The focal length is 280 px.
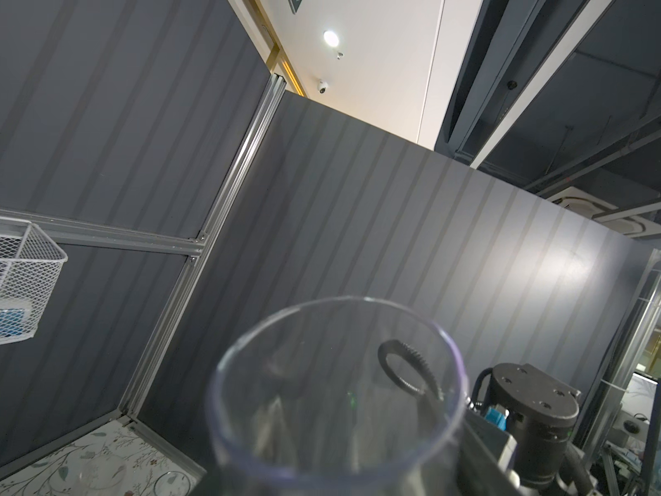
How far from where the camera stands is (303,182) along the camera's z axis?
0.761 metres

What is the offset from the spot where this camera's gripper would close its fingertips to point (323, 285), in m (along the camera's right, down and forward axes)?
(-0.021, 0.041, 0.634)

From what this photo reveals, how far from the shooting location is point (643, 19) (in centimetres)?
175.9

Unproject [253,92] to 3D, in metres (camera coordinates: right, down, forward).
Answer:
(-0.196, -0.379, 0.744)

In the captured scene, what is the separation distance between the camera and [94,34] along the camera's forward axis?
418 millimetres

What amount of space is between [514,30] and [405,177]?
86.08 inches

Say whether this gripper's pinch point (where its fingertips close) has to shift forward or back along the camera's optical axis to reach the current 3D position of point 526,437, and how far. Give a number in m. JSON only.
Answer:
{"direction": "back", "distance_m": 0.023}

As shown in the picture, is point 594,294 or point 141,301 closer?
point 594,294

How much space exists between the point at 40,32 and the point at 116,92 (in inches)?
3.98

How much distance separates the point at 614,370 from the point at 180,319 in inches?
42.10

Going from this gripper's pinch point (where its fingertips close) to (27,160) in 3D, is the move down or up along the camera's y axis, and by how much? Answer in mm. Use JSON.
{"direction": "up", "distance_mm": 163}

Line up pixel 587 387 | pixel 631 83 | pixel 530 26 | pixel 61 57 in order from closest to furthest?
pixel 61 57 → pixel 587 387 → pixel 530 26 → pixel 631 83

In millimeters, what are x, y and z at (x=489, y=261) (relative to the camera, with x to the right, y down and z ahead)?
(385, 31, 641)

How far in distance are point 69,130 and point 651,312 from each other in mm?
1121

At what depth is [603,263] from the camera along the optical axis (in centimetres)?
58.9

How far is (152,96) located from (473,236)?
0.715 m

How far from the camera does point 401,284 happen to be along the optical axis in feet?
2.242

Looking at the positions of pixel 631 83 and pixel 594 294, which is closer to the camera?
pixel 594 294

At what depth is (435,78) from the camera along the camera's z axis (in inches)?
83.34

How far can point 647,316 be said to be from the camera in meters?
0.545

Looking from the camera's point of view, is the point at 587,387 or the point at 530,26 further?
the point at 530,26

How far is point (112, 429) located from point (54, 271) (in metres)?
0.529

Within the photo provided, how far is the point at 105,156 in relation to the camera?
1.638ft

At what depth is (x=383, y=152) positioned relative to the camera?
2.345ft

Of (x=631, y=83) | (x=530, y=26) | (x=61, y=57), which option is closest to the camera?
(x=61, y=57)

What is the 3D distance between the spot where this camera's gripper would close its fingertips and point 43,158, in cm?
56.3

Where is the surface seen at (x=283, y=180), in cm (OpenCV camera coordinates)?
(-12.4, -17.2, 77.5)
